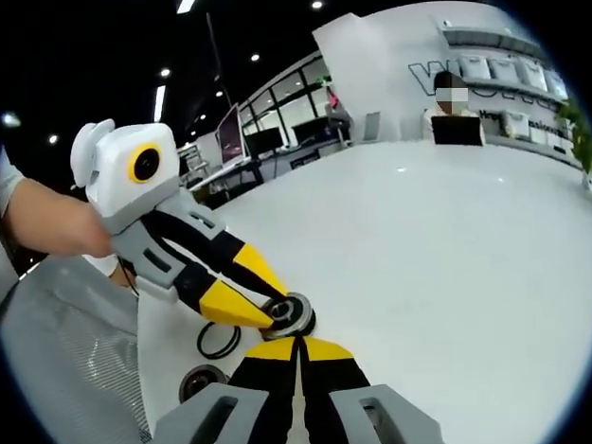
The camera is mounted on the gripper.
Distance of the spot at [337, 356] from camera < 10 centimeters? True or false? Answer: True.
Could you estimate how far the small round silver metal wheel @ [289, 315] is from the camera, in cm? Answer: It's about 12.6 centimeters away.
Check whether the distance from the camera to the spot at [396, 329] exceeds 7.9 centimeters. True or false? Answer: True.
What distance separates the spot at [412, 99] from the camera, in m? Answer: I'd say 1.666 meters.
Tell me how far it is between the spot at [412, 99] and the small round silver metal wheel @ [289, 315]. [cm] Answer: Around 248.7 centimeters, point to point.
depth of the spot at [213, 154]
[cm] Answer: 432.5 centimeters or so.
